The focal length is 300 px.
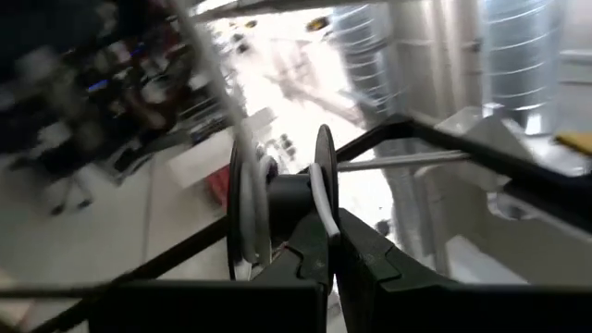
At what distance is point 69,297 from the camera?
2.030ft

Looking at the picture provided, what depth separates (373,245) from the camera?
73mm

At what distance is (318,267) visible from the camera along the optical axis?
0.06 meters

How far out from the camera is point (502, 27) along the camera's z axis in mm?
1213

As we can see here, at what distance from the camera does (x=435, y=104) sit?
2454 mm

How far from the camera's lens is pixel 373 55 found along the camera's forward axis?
2.41 meters

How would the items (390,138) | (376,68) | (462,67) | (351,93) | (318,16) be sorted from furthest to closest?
(318,16), (351,93), (376,68), (462,67), (390,138)

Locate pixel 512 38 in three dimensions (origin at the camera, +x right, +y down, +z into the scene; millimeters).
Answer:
(881, -535, 1214)

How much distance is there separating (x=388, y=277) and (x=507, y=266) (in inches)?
136.46

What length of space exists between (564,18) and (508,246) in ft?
6.86

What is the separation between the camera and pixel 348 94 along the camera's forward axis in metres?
2.89

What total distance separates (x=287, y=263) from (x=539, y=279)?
3.27m

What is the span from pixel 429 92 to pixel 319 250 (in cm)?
269.0

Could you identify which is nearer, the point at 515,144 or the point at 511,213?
the point at 515,144

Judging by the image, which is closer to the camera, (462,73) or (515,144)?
(515,144)

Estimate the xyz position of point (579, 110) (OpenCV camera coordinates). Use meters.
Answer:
(1.499, -0.311, 1.578)

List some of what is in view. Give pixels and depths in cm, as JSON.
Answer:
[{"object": "disc", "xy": [277, 208], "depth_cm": 10.9}]

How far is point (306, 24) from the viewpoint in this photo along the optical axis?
10.805 feet
